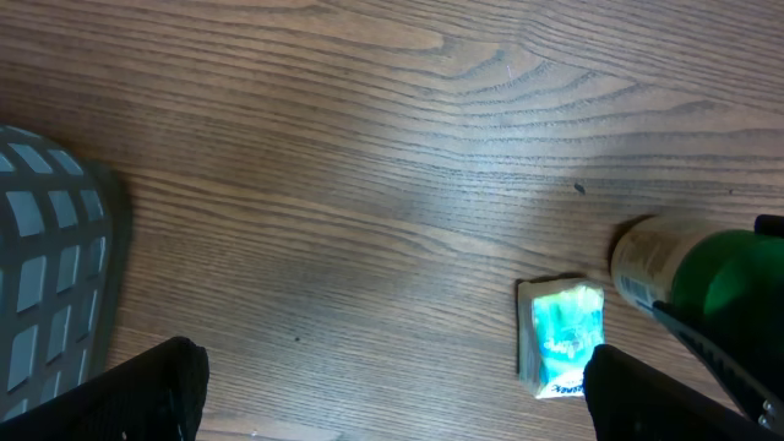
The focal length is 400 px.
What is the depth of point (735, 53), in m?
0.258
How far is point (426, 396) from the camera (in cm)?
28.7
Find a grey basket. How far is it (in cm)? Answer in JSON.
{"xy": [58, 232], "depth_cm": 17.8}
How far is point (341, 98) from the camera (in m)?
0.254
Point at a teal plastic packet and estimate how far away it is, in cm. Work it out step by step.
Location: (559, 304)
Opposite edges: (560, 279), (560, 396)
Size in pixels = 396 − 279 = 117 px
Actual size ≈ 7.5 cm
Distance from the camera = focal length × actual size ÷ size in pixels = 400 × 7.5 ÷ 117 = 25.6 cm
